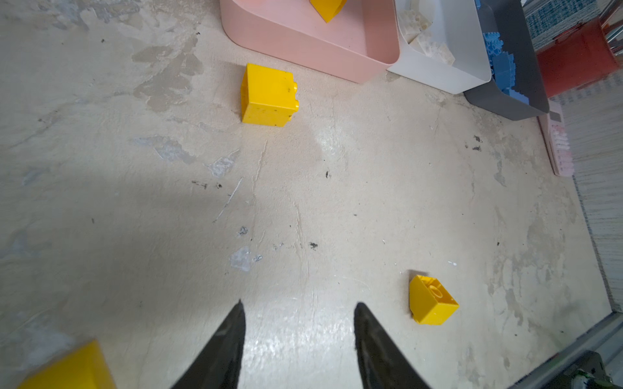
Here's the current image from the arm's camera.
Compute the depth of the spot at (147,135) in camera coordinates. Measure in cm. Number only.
15.8
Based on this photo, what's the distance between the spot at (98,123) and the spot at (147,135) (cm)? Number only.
2.9
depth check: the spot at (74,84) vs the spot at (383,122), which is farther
spot at (383,122)
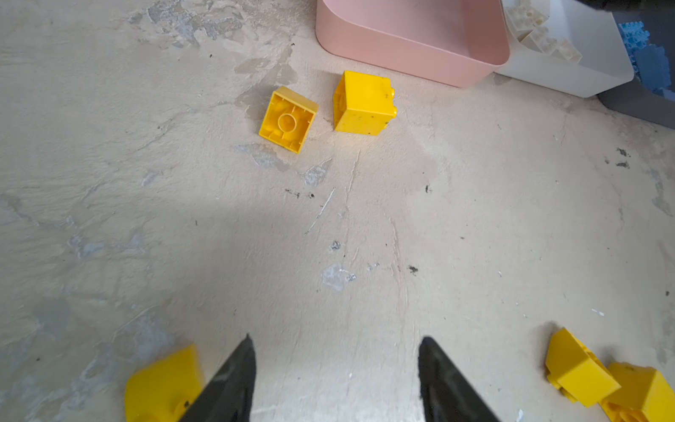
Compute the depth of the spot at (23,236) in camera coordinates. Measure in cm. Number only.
15.5
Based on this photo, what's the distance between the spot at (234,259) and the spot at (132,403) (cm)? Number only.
7.7
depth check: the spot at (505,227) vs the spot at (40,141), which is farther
spot at (505,227)
